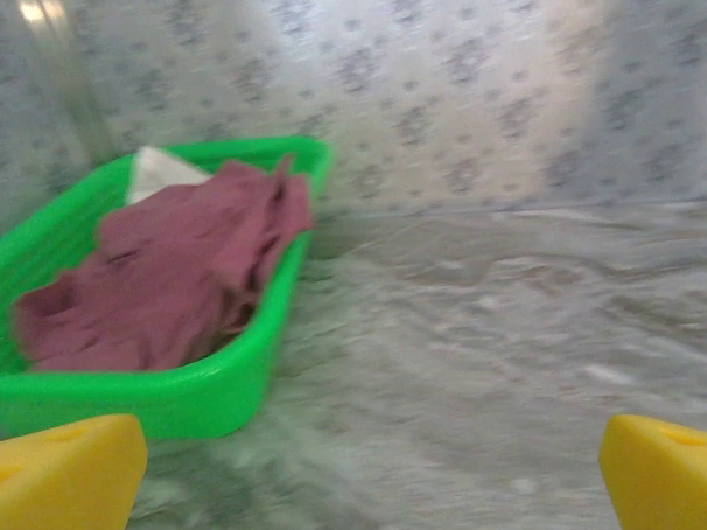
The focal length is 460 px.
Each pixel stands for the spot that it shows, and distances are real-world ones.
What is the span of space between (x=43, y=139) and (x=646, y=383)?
0.59 metres

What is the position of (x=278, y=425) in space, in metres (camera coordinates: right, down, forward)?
(-0.053, 0.113, 0.322)

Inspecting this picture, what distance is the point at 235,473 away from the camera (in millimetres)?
294

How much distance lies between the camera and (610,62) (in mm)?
468

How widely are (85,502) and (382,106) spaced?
0.49 m

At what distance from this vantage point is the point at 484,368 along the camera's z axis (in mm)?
343

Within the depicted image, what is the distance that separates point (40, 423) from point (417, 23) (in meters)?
0.47

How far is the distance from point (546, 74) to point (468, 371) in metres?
0.34

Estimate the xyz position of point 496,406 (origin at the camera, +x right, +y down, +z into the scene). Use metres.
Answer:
(0.099, 0.098, 0.313)

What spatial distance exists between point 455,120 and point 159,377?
414 millimetres

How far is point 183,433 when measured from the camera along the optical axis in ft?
1.00

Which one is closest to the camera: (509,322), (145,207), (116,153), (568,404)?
(568,404)

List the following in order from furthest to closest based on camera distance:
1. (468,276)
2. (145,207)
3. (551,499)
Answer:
(145,207)
(468,276)
(551,499)

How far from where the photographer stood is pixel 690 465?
0.221 feet

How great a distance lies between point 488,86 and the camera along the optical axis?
1.614 ft

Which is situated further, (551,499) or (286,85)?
(286,85)

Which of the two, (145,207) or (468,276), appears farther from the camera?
(145,207)

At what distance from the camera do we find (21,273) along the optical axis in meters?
0.38

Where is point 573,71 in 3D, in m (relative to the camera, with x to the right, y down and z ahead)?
(0.232, -0.204, 0.476)

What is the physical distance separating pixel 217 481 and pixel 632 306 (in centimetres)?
35.1

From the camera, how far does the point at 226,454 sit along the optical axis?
1.005ft

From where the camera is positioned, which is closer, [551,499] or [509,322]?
[551,499]

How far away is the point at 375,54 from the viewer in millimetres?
484
